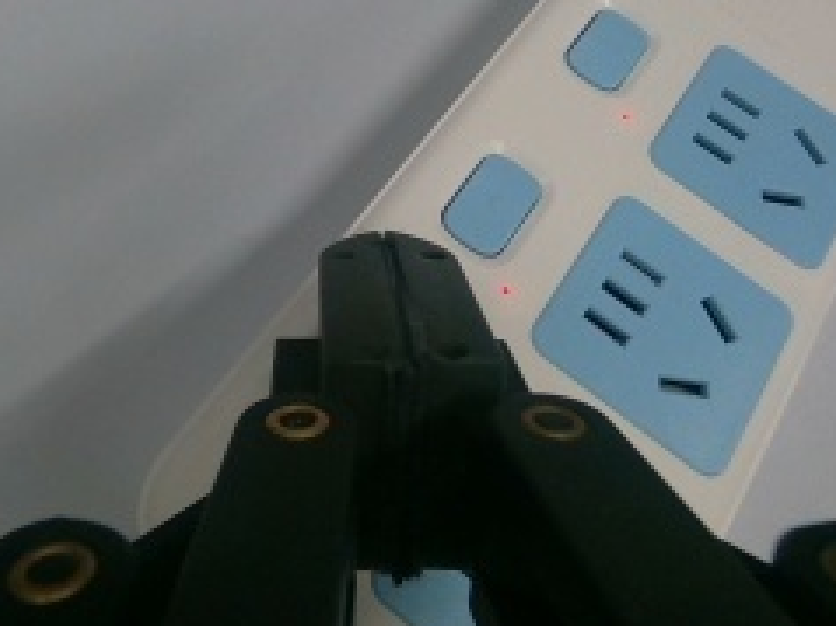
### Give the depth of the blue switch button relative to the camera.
Approx. 123 mm

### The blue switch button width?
Approx. 12 mm

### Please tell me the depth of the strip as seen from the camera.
Approx. 131 mm

